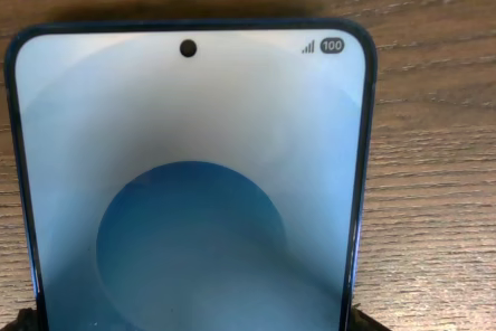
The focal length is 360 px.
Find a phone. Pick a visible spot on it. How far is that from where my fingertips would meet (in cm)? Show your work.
Where the fingertips would meet: at (193, 330), depth ≈ 9.5 cm
Phone: at (190, 122), depth ≈ 7.7 cm
Forward = object depth - fingertip depth = 7.7 - 9.5 = -1.8 cm
Right of the fingertips ≈ -0.1 cm
Down from the fingertips ≈ -5.1 cm
Straight-line distance = sqrt(forward^2 + right^2 + down^2) = sqrt((-1.8)^2 + (-0.1)^2 + (-5.1)^2) = 5.4 cm
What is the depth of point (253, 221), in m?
0.082
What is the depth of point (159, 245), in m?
0.083
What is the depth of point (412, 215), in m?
0.091
